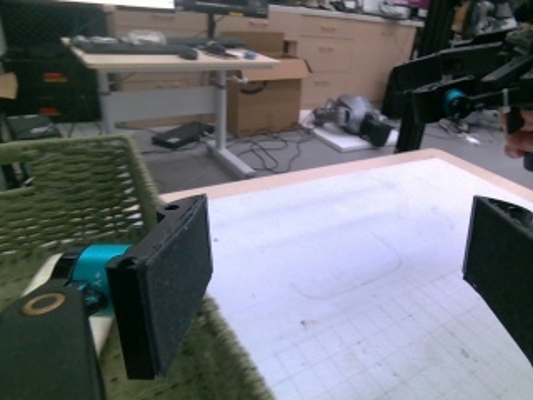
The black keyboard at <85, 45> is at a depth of 1424 millimeters.
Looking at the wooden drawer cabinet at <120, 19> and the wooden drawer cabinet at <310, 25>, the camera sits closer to the wooden drawer cabinet at <120, 19>.
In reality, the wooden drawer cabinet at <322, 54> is 264 millimeters wide.
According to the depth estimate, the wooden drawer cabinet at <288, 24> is 2755 millimeters from the camera.
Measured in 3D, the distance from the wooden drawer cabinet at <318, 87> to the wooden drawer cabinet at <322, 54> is 278 millimeters.
